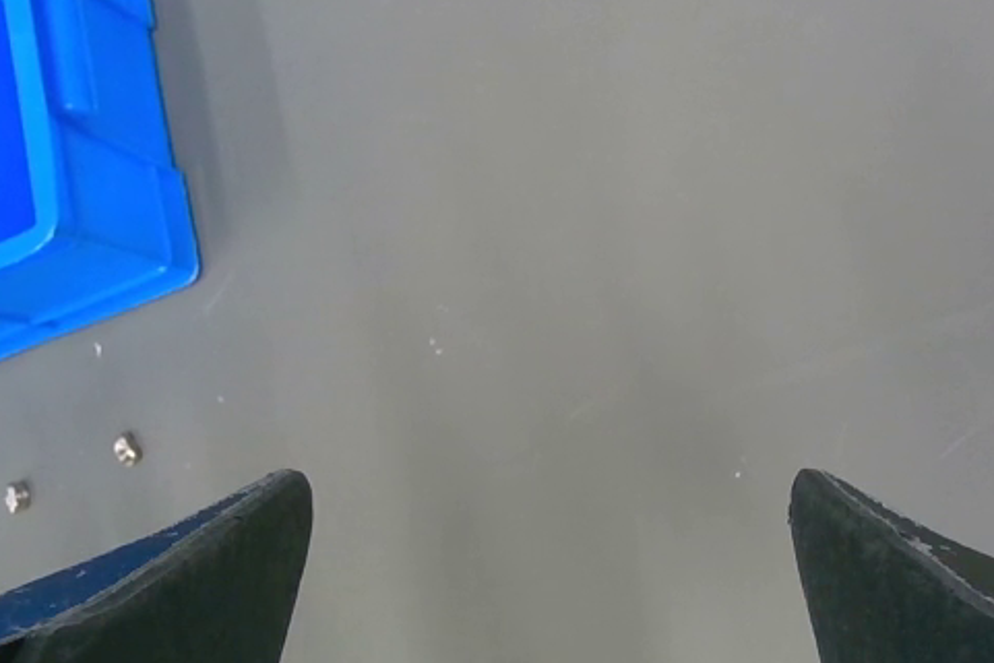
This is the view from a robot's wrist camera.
### For a grab at the centre of this view, which way should the robot correct to get the small nut at (125, 447), right or left?
Options: left | right
left

### If this image were projected onto a see-through screen, is the small nut at (125, 447) on the left or right for viewers behind the screen?
Options: right | left
right

